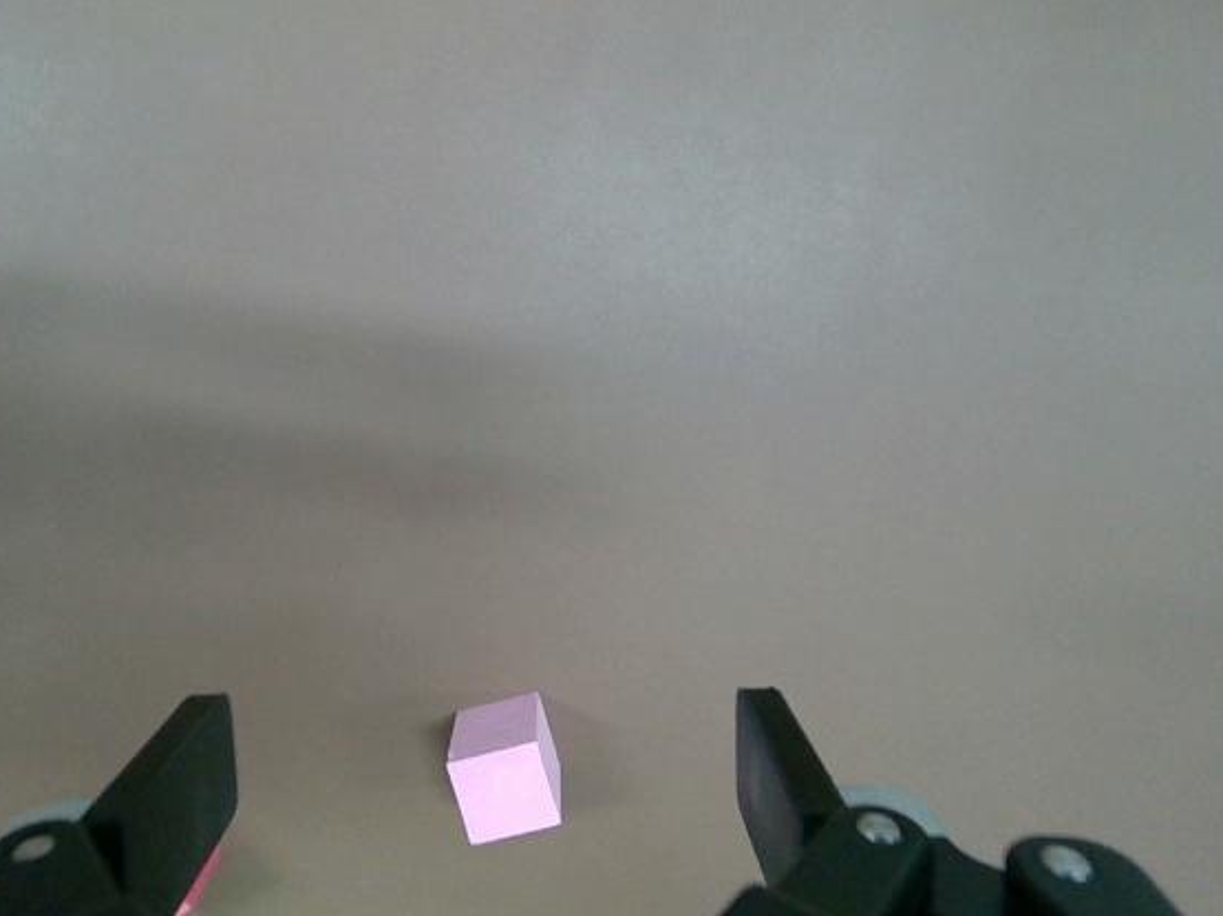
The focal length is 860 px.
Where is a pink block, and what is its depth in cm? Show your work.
Pixel: (502, 762)
Edge pixels: (488, 704), (520, 832)
Span in the image = sqrt((520 - 488)**2 + (832 - 704)**2) = 132 px
Real span ~ 8.2 cm
Distance = focal length * real span / span in the image = 860 * 8.2 / 132 = 53.4 cm
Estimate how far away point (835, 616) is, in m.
0.584
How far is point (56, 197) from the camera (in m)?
0.544
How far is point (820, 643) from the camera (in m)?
0.587
